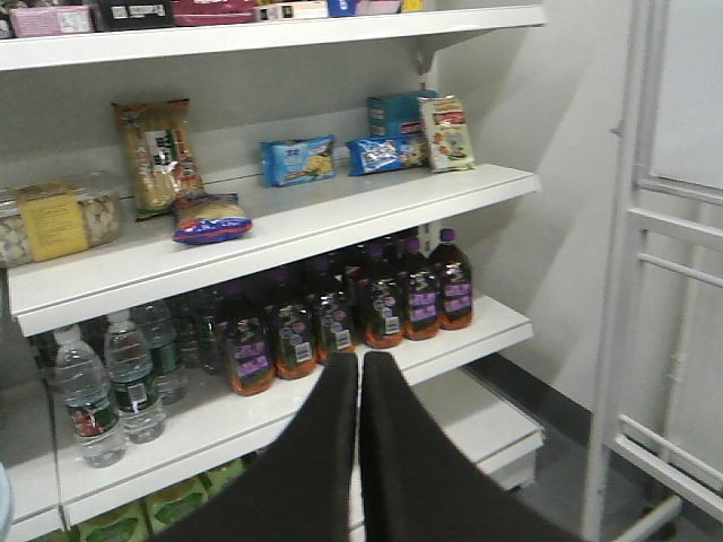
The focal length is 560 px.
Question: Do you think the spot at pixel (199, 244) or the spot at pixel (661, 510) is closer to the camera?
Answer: spot at pixel (199, 244)

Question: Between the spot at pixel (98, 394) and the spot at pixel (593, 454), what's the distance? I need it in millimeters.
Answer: 749

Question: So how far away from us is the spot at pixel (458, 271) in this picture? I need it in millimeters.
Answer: 1071

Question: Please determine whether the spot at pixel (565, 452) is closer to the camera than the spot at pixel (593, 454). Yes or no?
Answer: no

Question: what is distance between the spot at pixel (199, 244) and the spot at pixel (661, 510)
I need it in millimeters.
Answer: 1008

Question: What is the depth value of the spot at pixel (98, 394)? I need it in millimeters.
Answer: 804

